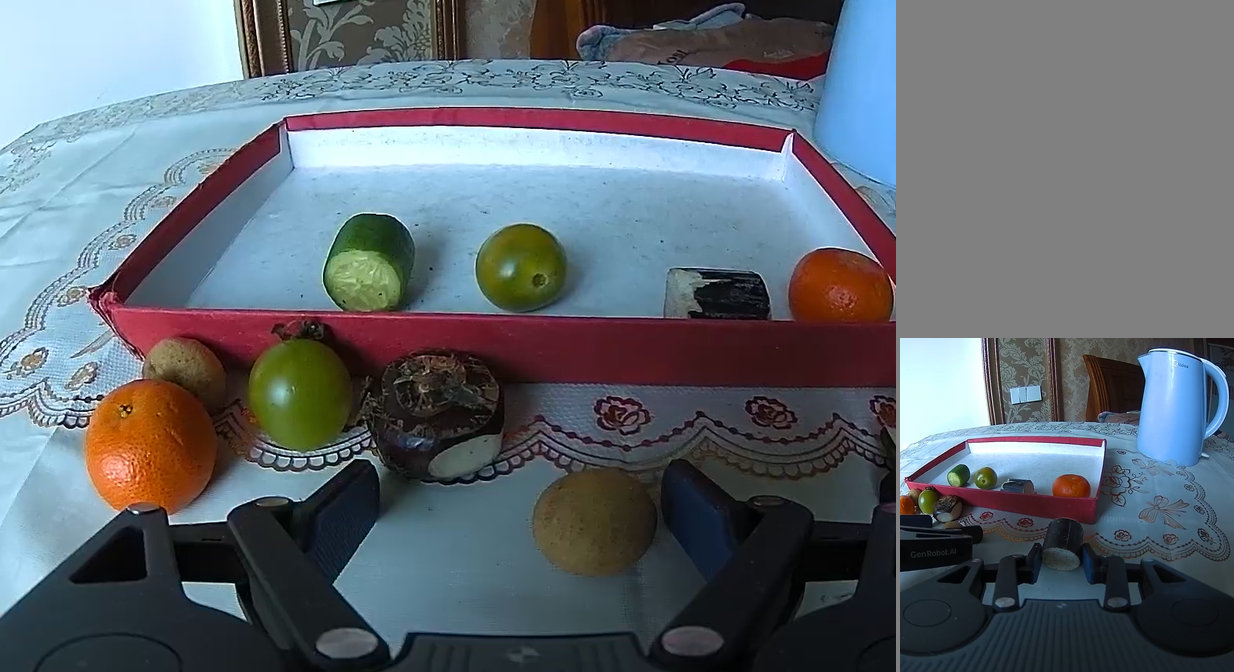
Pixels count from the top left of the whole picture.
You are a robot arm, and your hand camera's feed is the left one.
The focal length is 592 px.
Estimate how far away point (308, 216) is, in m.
0.293
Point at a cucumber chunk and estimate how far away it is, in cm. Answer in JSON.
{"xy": [369, 262], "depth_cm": 21.1}
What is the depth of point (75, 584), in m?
0.062
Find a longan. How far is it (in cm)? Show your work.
Position in the image: (594, 522)
Edges: (532, 520), (656, 524)
Size in pixels = sqrt((656 - 532)^2 + (524 - 520)^2) = 124 px
Physical size: about 3.1 cm
Distance from the camera = focal length * physical size / size in pixels = 592 * 3.1 / 124 = 14.8 cm
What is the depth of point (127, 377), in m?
0.197
